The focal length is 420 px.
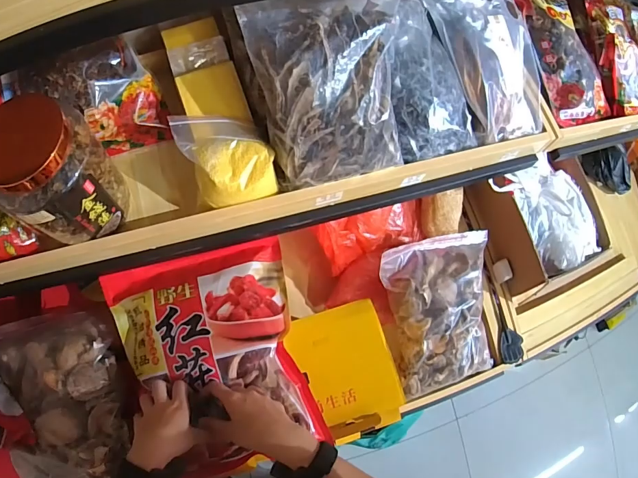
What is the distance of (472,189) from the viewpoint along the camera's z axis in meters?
1.019

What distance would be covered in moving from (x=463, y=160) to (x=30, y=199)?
24.76 inches

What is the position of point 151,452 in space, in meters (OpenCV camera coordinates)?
(-0.170, 0.243, 0.398)

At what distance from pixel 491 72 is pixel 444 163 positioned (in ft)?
0.586

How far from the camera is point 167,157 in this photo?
1.992 feet

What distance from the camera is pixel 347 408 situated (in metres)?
0.611

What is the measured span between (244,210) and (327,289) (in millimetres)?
445

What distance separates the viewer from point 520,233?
2.938ft

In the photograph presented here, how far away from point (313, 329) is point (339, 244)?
26.6 centimetres

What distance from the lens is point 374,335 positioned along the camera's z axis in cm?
65.3

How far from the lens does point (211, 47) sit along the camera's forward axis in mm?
565

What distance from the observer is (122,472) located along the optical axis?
372 millimetres

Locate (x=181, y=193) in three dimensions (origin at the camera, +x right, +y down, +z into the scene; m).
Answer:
(-0.202, -0.069, 0.597)

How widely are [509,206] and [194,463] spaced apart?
0.824 metres

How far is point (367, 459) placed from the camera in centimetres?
129.9

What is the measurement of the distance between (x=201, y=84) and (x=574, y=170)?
982 millimetres

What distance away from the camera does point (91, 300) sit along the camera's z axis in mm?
632

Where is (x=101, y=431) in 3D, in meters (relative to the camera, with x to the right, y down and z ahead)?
(-0.284, 0.276, 0.483)
